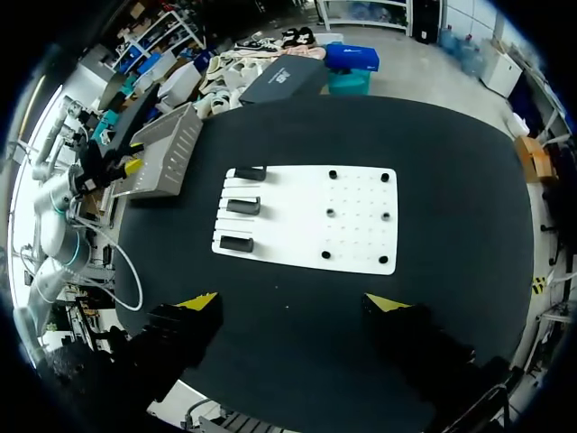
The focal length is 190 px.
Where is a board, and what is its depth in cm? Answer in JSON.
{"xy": [306, 217], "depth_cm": 28.1}
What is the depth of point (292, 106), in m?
0.35
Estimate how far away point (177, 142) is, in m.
0.35
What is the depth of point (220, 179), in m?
0.35
